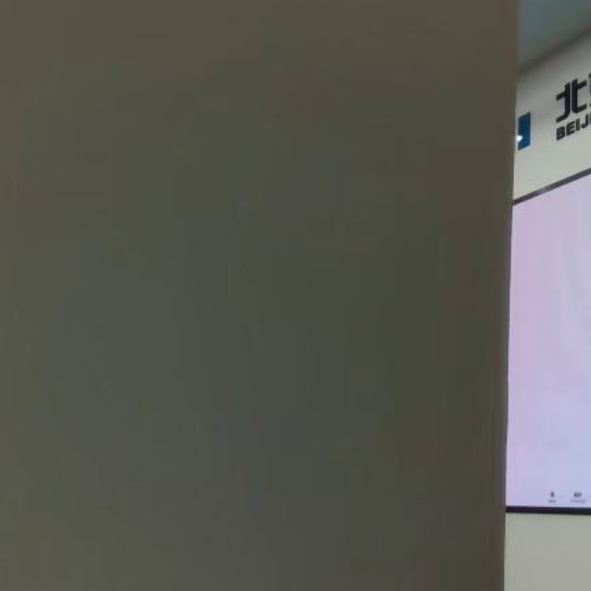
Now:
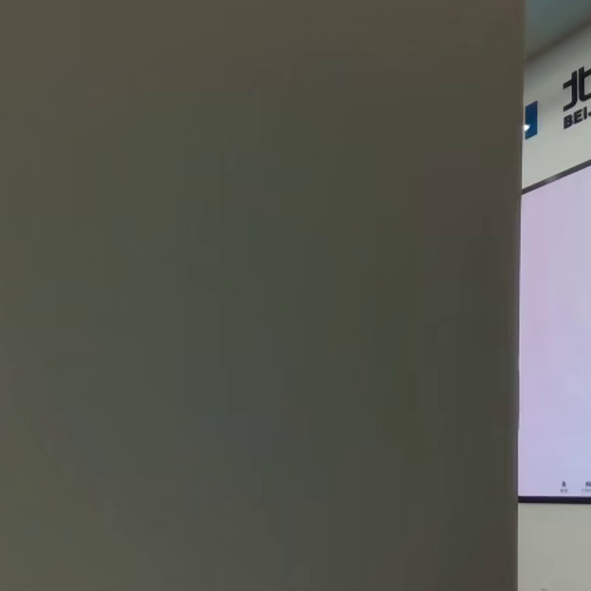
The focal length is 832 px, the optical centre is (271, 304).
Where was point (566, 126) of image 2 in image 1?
[559, 137]
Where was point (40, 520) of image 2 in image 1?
[22, 526]
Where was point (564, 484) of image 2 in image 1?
[552, 494]
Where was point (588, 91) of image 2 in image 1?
[581, 103]
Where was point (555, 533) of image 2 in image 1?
[544, 544]
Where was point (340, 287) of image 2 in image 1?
[330, 294]
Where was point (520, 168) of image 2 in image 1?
[511, 179]
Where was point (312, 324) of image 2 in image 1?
[300, 331]
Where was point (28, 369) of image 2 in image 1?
[12, 373]
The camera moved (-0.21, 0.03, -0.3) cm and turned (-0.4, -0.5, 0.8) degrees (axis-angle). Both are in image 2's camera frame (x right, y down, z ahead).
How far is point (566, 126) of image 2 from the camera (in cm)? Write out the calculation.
Match in image 1: (559, 137)
Lens distortion: small
Without the rotation = (559, 137) rotated by (0.4, 0.5, -0.8) degrees = (565, 126)
Shift in x = 565 - 566 = -1 px, too small to triangulate
Estimated depth: about 614.2 cm
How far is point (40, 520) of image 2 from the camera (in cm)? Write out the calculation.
Match in image 1: (22, 526)
Lens distortion: small
Without the rotation = (22, 526) rotated by (0.4, 0.5, -0.8) degrees = (33, 523)
Shift in x = 33 - 40 = -7 px, too small to triangulate
Estimated depth: about 42.4 cm
